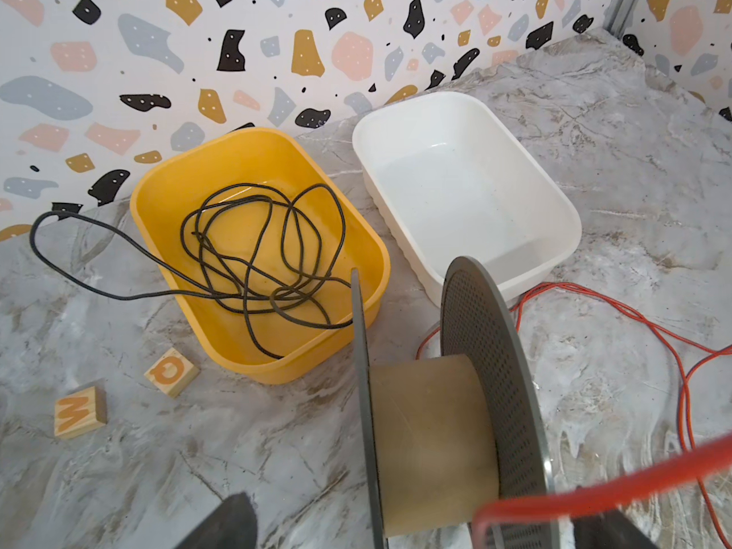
Hey, if someone wanted to slide the white plastic tub at (465, 195) so it lines up with the gripper, would they push it right or left in the photo?
[A] left [B] right
[A]
which way does the yellow plastic tub at (257, 155) need to move to get to the bare cardboard core? left or right?
[A] left [B] right
[B]
The white plastic tub at (465, 195) stays put; to reach it, must the bare cardboard core move farther from the camera or closer to it?
[A] farther [B] closer
[A]
The gripper should line up with the yellow plastic tub at (257, 155). Does that mean moving down or up in the image?
[A] down [B] up
[B]
In this photo, which way must the bare cardboard core travel vertically to reach the yellow plastic tub at (257, 155): up or down?
[A] up [B] down
[A]
If the white plastic tub at (465, 195) were slid to the bare cardboard core, which way would it move in the image, down or up?
[A] up [B] down
[B]
i need to know: does the yellow plastic tub at (257, 155) go farther from the camera or closer to the camera when it's moved to the bare cardboard core?
[A] farther [B] closer
[B]
